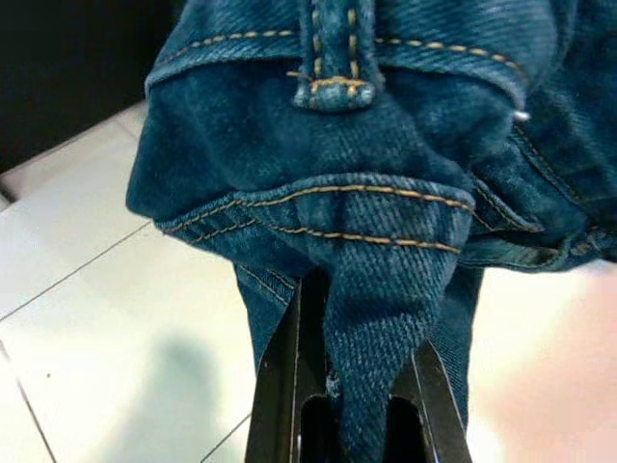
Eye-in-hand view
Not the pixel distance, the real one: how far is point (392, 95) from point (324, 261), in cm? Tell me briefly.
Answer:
Measured point to point, point (392, 95) and point (324, 261) are 3.2 cm apart.
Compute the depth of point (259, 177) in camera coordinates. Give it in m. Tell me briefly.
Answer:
Point (259, 177) has a depth from the camera of 0.080 m.
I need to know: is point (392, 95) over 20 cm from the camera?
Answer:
no
